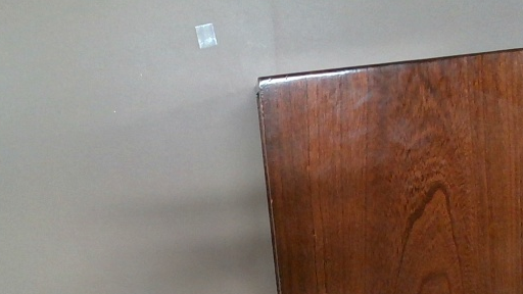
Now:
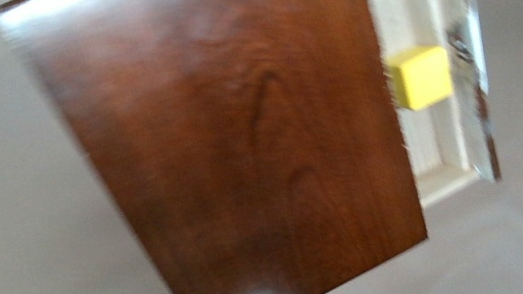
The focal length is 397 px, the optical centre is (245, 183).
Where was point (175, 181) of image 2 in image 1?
[330, 245]
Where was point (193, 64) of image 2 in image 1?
[382, 159]
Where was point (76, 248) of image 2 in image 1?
[188, 270]
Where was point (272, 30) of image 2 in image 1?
[454, 152]
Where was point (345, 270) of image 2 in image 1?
out of view
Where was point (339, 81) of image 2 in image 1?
[496, 210]
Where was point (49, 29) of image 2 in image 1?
[289, 101]
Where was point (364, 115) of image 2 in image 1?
[508, 246]
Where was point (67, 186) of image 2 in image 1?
[205, 216]
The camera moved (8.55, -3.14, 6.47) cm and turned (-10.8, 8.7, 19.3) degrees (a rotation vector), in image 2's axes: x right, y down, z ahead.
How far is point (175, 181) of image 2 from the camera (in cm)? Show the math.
Match in image 1: (330, 245)
Lens distortion: small
Without the rotation = (330, 245) rotated by (10.8, -8.7, -19.3) degrees = (272, 150)
Shift in x = 272 - 175 = 97 px
Pixels from centre = 272 - 245 = 27 px
Depth = (focal length * move right - pixels from centre * move ahead) / shift = (397 * 8.55 - 27 * 6.47) / 97 = (3394.35 - 174.69) / 97 = 3219.66 / 97 = 33.2 cm
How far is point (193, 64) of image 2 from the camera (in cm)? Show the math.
Match in image 1: (382, 159)
Lens distortion: small
Without the rotation = (382, 159) rotated by (10.8, -8.7, -19.3) degrees = (294, 51)
Shift in x = 294 - 193 = 101 px
Pixels from centre = 294 - 245 = 49 px
Depth = (focal length * move right - pixels from centre * move ahead) / shift = (397 * 8.55 - 49 * 6.47) / 101 = (3394.35 - 317.03) / 101 = 3077.32 / 101 = 30.5 cm
